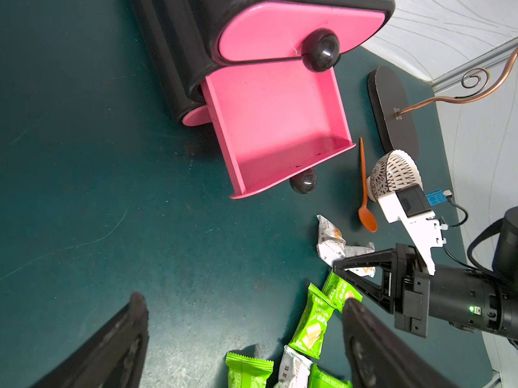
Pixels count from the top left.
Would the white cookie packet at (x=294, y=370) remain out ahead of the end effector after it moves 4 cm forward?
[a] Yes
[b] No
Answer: a
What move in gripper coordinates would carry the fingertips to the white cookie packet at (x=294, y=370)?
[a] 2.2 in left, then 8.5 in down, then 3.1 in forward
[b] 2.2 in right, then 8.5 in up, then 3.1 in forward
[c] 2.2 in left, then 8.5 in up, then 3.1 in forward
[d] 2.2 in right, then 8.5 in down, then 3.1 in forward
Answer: d
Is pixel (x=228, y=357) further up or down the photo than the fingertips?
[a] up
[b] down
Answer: b
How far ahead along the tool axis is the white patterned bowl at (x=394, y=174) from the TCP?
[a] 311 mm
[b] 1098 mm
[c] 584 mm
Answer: a
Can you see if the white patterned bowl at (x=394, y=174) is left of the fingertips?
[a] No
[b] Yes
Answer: a
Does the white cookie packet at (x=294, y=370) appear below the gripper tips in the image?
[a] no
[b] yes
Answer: b
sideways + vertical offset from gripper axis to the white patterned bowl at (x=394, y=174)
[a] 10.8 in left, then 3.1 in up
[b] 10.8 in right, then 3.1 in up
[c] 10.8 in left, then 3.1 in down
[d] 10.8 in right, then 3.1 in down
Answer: d
